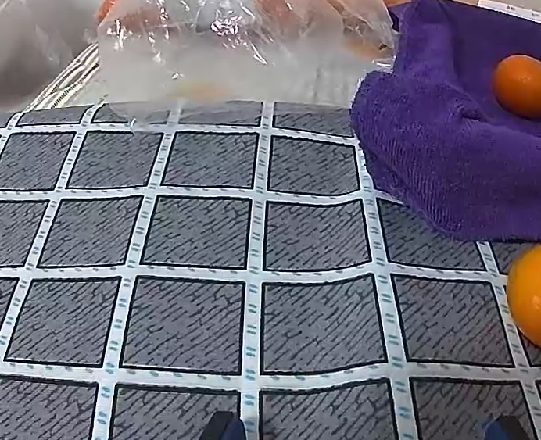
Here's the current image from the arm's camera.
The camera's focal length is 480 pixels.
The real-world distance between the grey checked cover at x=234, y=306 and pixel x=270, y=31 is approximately 7.2 in.
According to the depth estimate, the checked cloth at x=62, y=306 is 5.9 in from the camera.
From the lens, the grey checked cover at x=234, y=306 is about 5.8 in away.
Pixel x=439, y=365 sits 5.0 in from the camera.
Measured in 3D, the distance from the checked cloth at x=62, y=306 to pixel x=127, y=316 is 1.0 in.
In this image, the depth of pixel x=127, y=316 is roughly 5.8 in.
